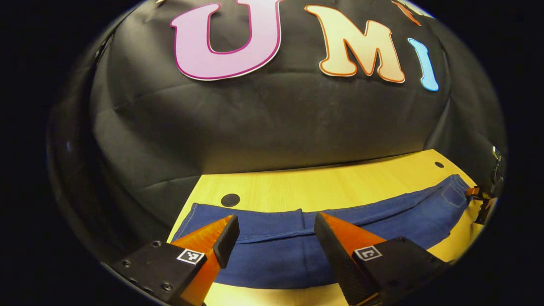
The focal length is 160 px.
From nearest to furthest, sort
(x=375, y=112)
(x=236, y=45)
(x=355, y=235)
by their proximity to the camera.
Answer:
(x=355, y=235), (x=236, y=45), (x=375, y=112)

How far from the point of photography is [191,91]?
6.23 inches

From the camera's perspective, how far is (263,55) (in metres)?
0.14

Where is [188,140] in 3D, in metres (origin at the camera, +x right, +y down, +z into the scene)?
(-0.120, -0.020, 0.202)

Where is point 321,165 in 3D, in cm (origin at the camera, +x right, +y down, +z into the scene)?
(8.1, 2.3, 24.4)

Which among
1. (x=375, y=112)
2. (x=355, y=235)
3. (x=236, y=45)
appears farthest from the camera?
(x=375, y=112)

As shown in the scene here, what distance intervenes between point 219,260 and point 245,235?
2.92 inches

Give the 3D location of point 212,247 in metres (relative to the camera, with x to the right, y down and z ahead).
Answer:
(-0.038, 0.068, 0.077)

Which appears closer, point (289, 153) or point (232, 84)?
point (232, 84)

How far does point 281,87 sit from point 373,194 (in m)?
0.20

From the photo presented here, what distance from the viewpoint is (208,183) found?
0.23m

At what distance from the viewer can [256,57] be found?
0.451 ft

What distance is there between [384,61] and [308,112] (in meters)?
0.15

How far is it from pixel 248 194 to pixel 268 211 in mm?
42

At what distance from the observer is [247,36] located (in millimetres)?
121

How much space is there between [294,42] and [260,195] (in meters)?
0.22

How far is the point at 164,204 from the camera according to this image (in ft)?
0.84

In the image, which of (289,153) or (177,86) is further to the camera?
(289,153)

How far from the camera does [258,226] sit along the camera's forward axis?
15.4 centimetres

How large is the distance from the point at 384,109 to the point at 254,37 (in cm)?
20.9

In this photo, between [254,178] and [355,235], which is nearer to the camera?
[355,235]

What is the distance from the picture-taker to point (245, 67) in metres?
0.14

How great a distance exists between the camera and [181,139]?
200 mm
